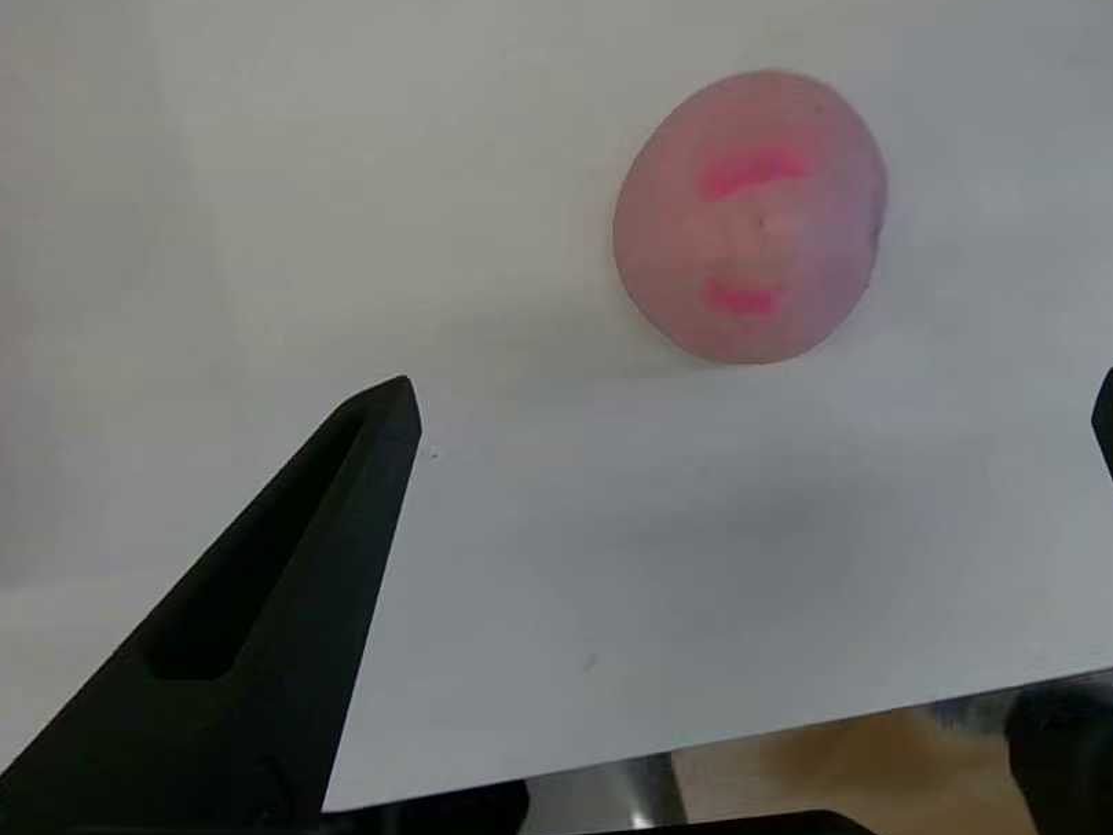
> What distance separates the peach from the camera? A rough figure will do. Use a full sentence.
The peach is at a depth of 19 cm.
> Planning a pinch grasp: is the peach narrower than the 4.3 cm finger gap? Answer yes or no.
No
